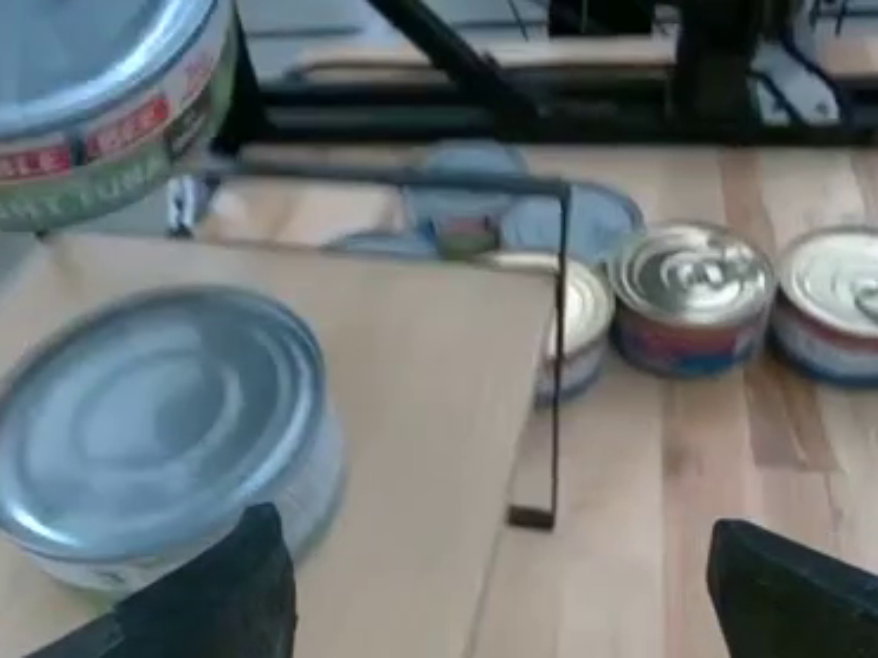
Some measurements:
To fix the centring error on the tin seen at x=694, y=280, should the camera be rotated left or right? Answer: right
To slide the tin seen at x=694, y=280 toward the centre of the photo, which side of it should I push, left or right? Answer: right
